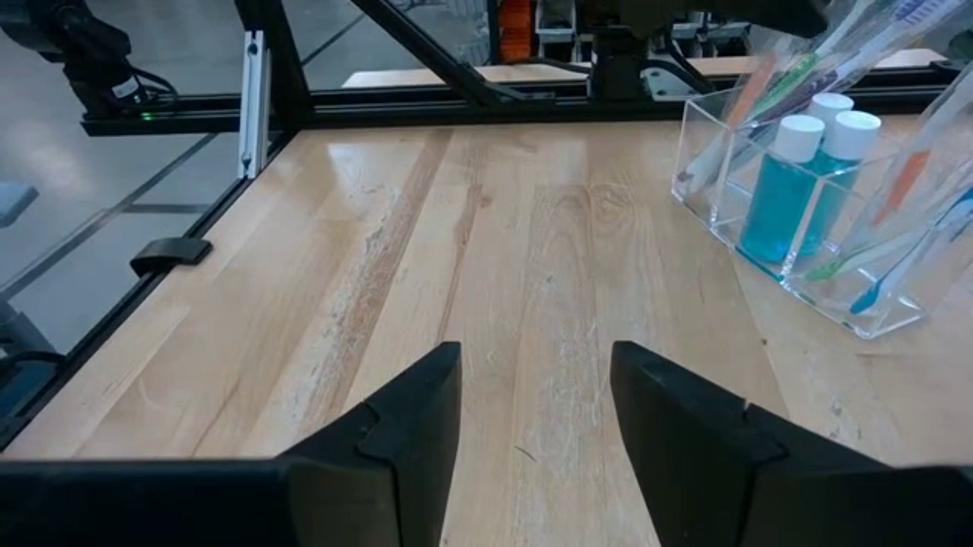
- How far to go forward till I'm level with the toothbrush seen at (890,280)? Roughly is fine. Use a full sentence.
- In the gripper's forward direction, the gap from the tips to the toothbrush seen at (890,280) measures 6 inches.
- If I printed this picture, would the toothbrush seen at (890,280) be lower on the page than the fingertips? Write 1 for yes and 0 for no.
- 0.
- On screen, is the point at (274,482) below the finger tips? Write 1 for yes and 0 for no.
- 1.
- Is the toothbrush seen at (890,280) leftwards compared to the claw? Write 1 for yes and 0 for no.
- 0
